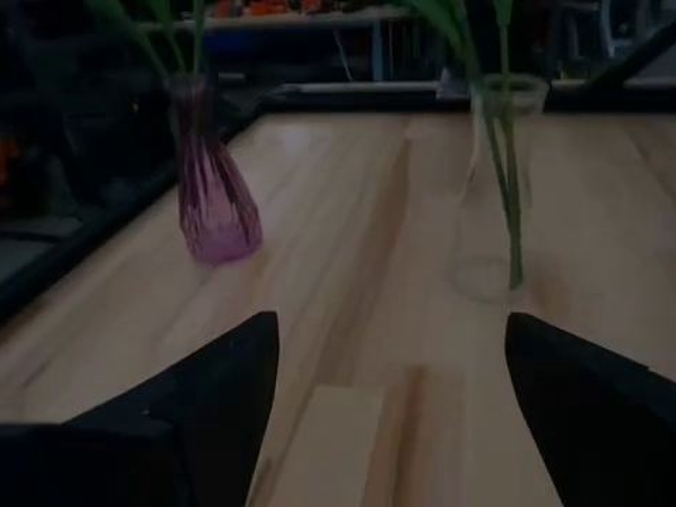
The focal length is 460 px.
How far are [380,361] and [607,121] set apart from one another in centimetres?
52.4

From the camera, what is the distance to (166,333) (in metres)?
0.332

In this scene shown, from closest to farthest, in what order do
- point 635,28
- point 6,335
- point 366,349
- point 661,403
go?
point 661,403, point 366,349, point 6,335, point 635,28

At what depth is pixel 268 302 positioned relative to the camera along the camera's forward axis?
1.153 ft

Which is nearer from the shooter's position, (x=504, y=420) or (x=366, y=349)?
(x=504, y=420)

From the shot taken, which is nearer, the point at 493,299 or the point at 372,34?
the point at 493,299

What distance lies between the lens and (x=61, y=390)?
0.970 feet

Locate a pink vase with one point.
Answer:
(216, 197)

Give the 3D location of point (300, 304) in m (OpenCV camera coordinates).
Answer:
(-0.028, 0.039, 0.344)

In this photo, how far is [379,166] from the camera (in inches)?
21.45

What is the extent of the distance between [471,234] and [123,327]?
0.961 feet

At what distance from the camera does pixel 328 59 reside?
3240mm

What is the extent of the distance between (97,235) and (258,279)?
0.186 metres

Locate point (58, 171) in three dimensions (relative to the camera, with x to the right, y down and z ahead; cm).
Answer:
(-153.5, -45.3, 255.7)

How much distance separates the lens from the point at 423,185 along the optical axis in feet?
1.620

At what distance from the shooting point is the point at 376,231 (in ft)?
1.388

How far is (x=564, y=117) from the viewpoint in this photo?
634 mm

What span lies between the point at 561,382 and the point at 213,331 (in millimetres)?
280
